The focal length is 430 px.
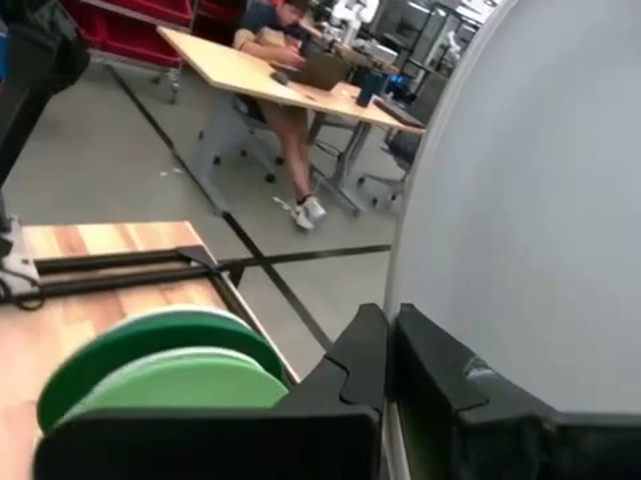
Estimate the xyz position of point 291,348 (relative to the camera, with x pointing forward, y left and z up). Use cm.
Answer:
(193.9, 12.6, -49.0)

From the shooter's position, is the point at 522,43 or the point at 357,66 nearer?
the point at 522,43

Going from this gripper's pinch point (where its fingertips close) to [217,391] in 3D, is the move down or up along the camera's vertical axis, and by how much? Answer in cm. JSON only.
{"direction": "down", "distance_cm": 12.3}

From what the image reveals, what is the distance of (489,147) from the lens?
0.121m

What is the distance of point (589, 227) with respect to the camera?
131 mm

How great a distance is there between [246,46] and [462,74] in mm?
2971

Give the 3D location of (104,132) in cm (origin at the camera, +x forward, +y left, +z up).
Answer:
(274.0, 134.0, 67.1)

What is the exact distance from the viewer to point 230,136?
2805 mm

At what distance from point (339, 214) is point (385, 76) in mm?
1018

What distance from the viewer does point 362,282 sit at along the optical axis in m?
2.612

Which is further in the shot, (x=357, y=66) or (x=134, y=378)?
(x=357, y=66)

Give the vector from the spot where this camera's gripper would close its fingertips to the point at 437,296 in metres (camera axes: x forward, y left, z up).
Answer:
(0.011, -0.016, 0.003)

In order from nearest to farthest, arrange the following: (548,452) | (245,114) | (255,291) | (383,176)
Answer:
1. (548,452)
2. (255,291)
3. (245,114)
4. (383,176)

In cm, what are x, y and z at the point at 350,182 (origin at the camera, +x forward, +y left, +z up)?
(378.1, -27.2, 51.2)

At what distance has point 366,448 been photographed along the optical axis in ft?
0.112

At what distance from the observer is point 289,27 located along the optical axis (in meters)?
2.915

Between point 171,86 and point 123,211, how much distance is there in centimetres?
177.9

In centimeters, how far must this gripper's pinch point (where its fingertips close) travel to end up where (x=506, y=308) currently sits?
4.6

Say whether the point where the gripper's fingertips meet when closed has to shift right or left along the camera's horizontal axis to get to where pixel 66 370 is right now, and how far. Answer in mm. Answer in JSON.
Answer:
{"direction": "left", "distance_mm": 253}

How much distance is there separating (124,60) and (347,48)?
1.681m

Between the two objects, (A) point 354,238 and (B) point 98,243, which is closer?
(B) point 98,243

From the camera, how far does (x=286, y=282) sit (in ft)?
7.590

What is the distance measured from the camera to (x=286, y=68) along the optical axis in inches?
104.46

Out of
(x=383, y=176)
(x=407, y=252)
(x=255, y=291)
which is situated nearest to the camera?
(x=407, y=252)

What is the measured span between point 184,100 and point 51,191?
74.81 inches

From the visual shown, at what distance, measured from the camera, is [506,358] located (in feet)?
0.423

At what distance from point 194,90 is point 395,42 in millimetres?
1922
